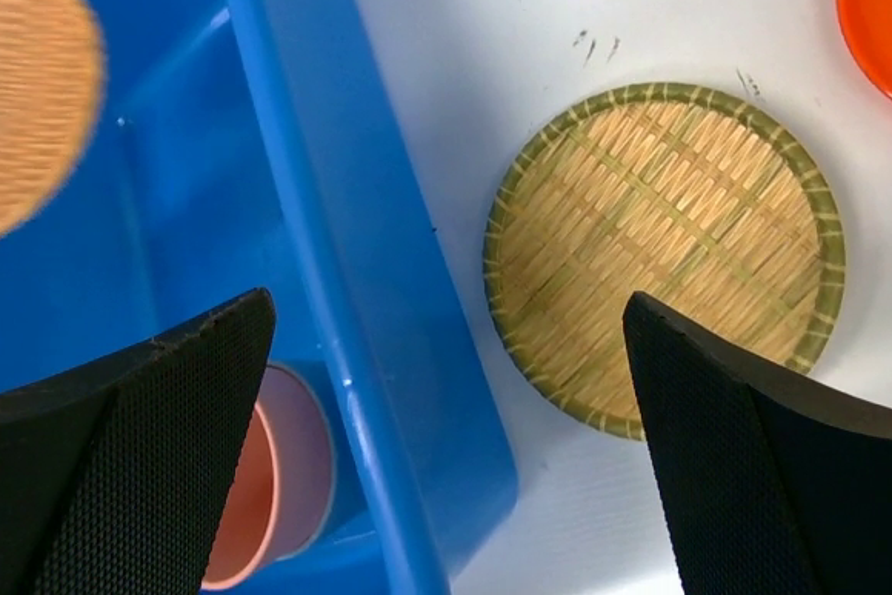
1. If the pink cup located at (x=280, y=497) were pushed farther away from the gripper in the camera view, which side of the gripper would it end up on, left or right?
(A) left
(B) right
A
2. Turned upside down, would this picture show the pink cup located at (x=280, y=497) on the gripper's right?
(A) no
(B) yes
B
